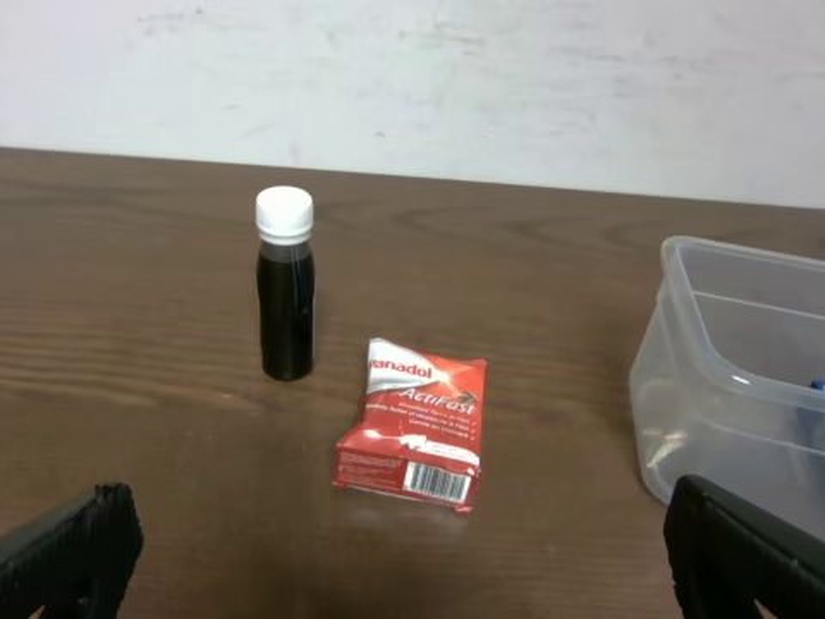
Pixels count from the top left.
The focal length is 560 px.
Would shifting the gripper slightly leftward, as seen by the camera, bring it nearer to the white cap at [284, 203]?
yes
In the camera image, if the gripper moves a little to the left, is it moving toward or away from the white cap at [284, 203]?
toward
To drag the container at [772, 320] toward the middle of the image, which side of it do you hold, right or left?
left
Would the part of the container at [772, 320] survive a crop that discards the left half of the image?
yes
